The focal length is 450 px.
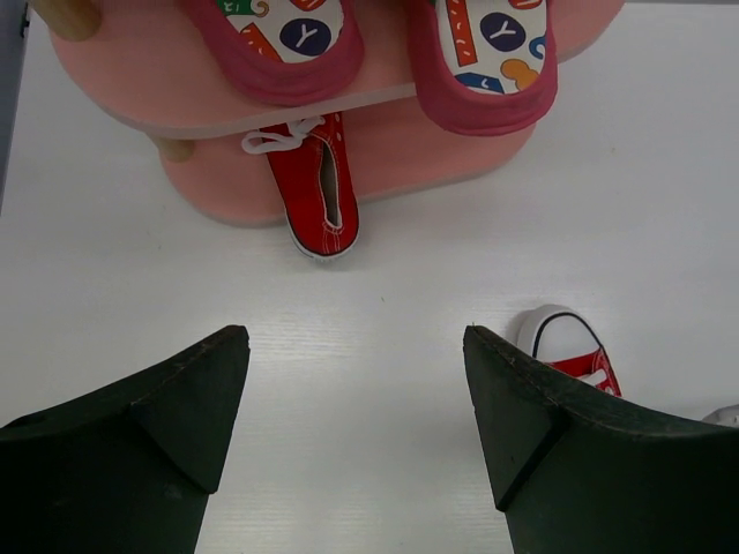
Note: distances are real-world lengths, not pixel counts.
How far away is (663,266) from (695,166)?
0.12 meters

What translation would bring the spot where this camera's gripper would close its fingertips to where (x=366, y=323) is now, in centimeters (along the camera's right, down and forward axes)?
(0.0, 2.3, 29.5)

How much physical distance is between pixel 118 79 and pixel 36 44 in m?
0.34

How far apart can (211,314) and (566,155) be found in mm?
409

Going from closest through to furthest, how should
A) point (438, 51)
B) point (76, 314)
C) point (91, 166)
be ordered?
point (438, 51) < point (76, 314) < point (91, 166)

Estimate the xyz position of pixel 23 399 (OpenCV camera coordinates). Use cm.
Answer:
(-32.5, 10.8, 41.6)

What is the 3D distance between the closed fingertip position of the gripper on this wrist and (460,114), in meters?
0.16

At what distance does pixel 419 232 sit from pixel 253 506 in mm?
304

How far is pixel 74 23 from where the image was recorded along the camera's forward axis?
265 mm

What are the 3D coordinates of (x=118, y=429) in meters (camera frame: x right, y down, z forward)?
(-0.042, 0.024, 0.074)

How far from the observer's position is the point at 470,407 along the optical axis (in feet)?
1.42

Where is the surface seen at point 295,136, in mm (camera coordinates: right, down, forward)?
(-68, -127, 391)

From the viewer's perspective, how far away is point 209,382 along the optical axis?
11.5 cm

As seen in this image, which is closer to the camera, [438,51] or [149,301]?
[438,51]

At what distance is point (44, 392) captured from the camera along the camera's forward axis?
41.8 centimetres

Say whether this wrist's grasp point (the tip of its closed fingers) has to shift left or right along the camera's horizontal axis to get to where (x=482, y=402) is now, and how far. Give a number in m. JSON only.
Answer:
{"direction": "right", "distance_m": 0.036}

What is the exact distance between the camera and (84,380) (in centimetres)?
42.2

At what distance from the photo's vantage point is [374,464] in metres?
0.42

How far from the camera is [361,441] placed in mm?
422

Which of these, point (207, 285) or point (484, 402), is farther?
point (207, 285)

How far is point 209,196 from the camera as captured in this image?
1.431 feet

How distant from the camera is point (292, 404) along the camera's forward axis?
0.43 metres

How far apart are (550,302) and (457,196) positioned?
5.68 inches

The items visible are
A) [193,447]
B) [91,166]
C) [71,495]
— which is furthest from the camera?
[91,166]

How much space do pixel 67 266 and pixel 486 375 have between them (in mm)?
466

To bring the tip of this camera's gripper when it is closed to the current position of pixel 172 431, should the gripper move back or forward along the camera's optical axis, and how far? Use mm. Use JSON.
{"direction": "back", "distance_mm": 56}

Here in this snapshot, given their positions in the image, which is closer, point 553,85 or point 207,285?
point 553,85
